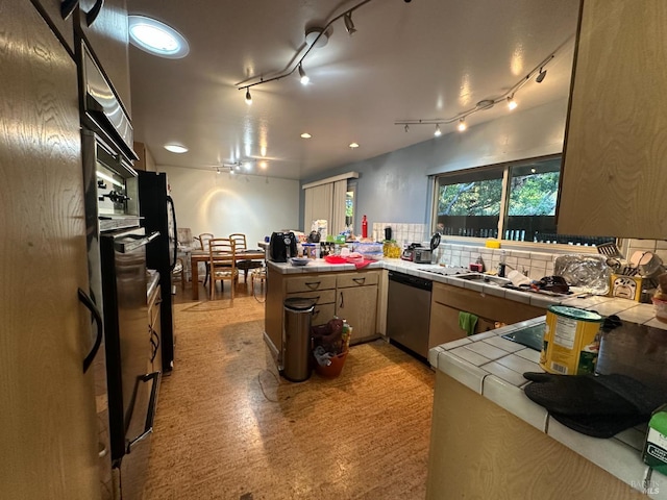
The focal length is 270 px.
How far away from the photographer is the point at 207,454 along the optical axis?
1.52 metres

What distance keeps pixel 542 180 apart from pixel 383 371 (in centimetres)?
217

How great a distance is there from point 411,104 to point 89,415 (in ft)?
8.83

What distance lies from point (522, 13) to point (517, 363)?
1.60 meters

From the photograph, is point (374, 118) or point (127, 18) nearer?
point (127, 18)

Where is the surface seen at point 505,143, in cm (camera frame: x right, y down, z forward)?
(159, -98, 253)

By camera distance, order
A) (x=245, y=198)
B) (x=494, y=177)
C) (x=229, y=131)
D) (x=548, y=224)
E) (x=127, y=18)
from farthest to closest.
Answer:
(x=245, y=198) → (x=229, y=131) → (x=494, y=177) → (x=548, y=224) → (x=127, y=18)

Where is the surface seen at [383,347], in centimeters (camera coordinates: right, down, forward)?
(52, 101, 286)

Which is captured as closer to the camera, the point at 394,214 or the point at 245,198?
the point at 394,214

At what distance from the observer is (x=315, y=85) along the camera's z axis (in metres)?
2.09

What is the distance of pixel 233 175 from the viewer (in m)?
6.28

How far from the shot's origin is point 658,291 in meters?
1.40

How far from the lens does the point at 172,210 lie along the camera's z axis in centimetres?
236

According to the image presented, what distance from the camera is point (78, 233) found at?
697mm

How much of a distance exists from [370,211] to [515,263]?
2199 millimetres

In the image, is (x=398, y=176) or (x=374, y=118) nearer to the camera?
(x=374, y=118)

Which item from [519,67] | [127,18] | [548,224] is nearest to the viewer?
[127,18]

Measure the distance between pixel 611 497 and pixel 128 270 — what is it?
4.80 feet

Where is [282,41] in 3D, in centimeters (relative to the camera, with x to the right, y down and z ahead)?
(-29, -120, 158)

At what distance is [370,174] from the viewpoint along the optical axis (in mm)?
4250

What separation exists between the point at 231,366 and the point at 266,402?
633mm

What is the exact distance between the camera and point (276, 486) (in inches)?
53.1

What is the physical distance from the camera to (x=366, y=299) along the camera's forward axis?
111 inches
